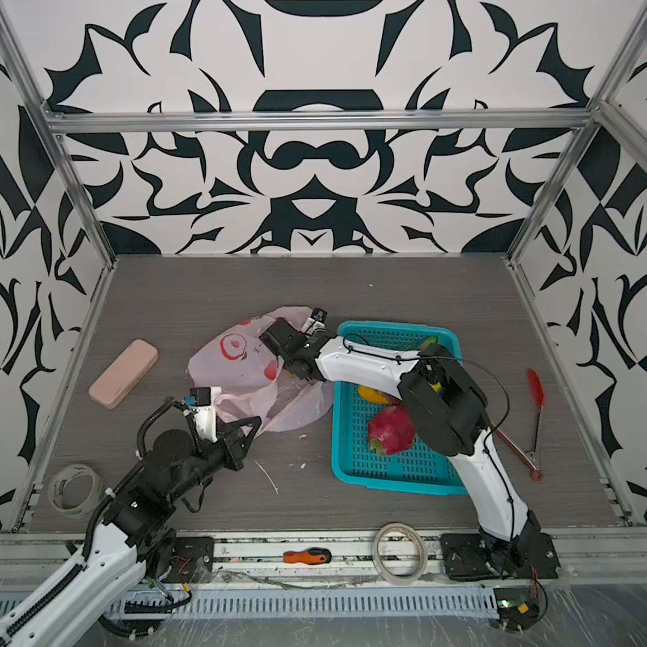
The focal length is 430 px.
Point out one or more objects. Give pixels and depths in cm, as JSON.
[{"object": "pink case", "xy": [138, 357], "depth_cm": 99.1}, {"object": "tape roll left side", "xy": [64, 473], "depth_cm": 81.4}]
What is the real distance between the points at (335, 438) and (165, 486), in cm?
31.5
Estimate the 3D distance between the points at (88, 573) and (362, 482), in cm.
43.7
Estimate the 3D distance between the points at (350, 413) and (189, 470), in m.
0.402
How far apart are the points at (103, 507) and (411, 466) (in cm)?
56.6
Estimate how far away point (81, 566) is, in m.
0.535
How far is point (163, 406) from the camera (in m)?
0.590
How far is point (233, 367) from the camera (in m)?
0.906
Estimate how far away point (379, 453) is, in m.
0.827
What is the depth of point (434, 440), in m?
0.582
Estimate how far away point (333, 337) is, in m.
0.729
